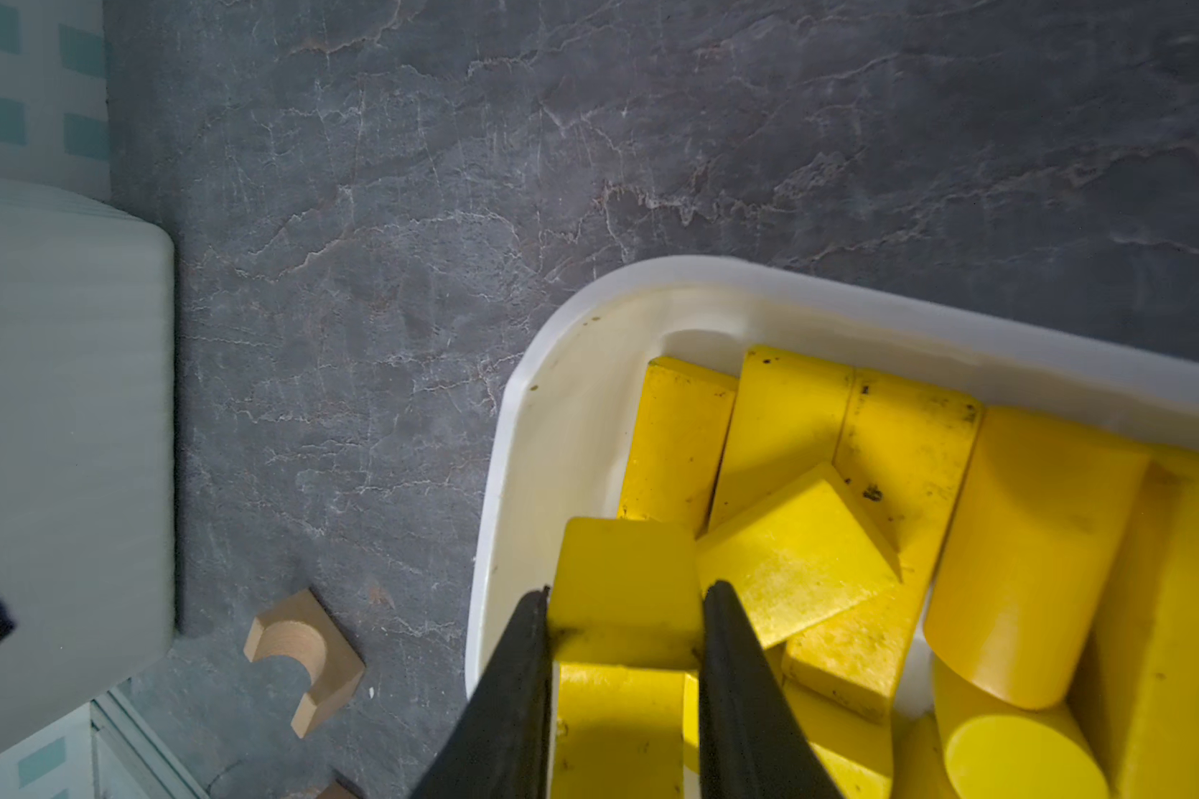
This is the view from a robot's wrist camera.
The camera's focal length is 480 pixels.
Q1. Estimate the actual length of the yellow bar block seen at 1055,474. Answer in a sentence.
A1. I'd guess 6.1 centimetres.

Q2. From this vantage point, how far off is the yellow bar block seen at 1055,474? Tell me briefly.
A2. 10.8 centimetres or so.

